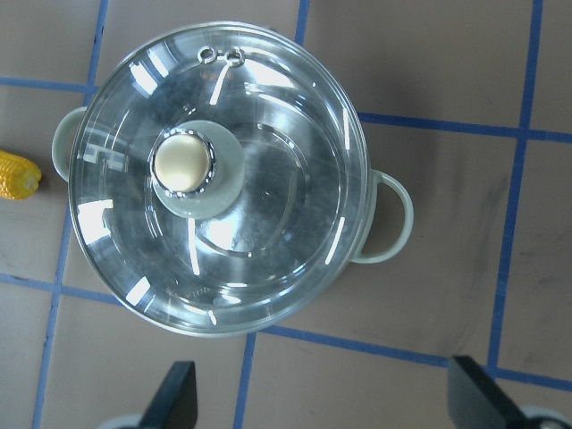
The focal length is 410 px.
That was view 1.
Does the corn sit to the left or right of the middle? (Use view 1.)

left

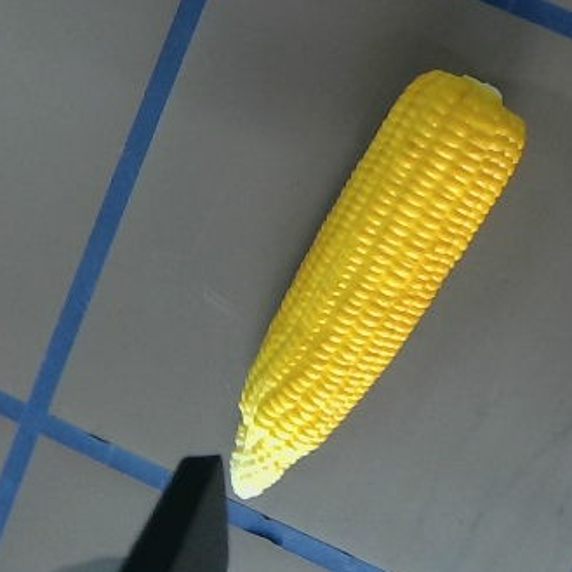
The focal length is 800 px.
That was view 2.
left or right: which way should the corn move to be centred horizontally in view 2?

left

